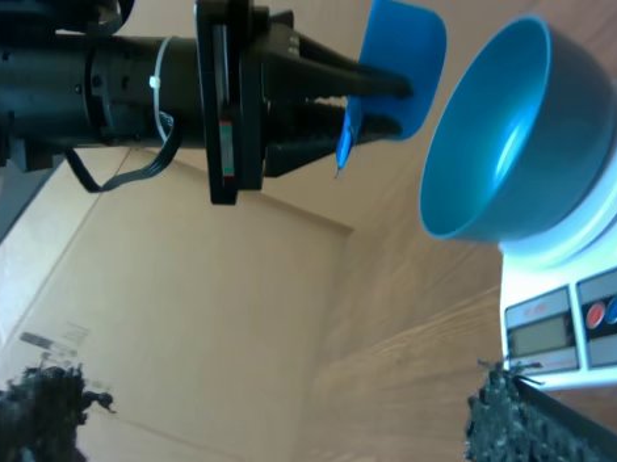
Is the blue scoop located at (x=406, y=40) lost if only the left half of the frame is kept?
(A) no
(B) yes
B
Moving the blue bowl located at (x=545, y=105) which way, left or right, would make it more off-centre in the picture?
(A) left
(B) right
B
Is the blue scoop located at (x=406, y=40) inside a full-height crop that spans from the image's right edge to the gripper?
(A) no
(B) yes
B
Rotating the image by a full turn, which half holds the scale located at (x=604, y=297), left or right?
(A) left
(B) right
B
